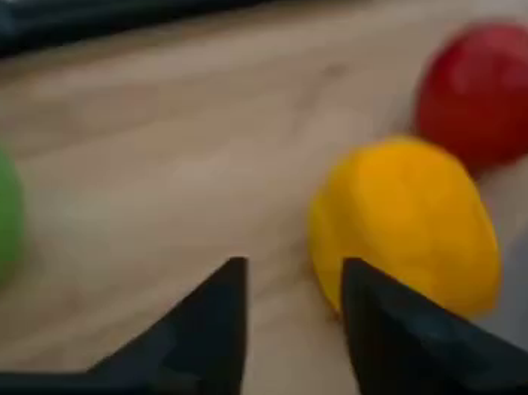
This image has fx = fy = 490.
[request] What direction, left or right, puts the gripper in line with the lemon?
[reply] Right.
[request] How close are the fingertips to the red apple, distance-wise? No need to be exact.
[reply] 20 cm.
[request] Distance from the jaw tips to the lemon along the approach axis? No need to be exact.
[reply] 9 cm.
